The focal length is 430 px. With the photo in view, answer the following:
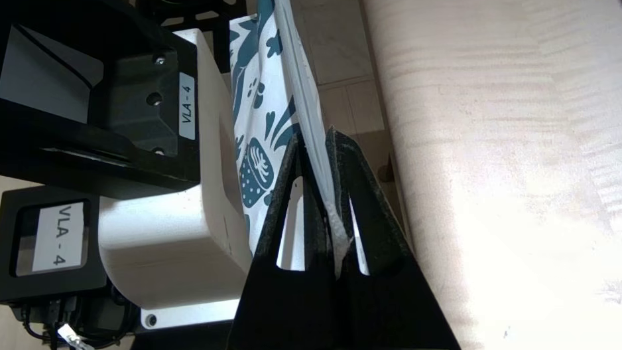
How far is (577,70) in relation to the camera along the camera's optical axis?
0.364 m

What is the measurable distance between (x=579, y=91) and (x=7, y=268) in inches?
21.85

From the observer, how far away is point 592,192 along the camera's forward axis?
0.329 meters

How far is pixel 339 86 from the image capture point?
122.8cm

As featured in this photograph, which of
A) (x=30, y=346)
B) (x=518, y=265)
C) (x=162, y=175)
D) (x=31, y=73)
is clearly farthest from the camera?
(x=30, y=346)

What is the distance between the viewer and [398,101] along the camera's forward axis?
0.385m

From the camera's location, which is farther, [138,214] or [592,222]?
[592,222]

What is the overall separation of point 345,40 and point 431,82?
953 millimetres

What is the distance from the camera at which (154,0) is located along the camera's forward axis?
0.564 meters

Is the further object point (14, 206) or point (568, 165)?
point (14, 206)

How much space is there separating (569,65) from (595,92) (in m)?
0.030

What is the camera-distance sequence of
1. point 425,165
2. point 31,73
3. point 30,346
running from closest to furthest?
point 425,165
point 31,73
point 30,346

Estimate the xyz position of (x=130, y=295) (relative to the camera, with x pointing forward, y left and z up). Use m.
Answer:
(0.352, 0.151, -0.101)

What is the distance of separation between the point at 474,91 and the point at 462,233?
0.406ft

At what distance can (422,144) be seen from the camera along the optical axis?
36.4 cm

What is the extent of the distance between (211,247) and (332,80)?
3.443 ft

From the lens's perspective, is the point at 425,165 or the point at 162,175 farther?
the point at 425,165

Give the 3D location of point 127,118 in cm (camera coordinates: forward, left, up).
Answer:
(22.0, 9.7, 3.0)

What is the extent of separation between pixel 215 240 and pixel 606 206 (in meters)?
0.283

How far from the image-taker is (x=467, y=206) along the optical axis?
33.8 cm

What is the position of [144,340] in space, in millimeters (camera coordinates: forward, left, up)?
(423, 167, -165)

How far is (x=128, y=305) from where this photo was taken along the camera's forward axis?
43.0cm

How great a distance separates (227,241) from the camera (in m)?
0.267
